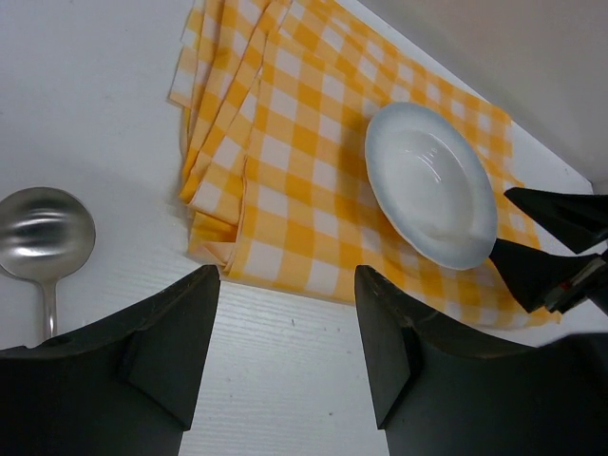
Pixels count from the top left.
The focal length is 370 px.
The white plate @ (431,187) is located 30.0 centimeters from the end effector's fingertips.
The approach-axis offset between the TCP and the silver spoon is 4.3 centimeters.
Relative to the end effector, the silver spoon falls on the left.
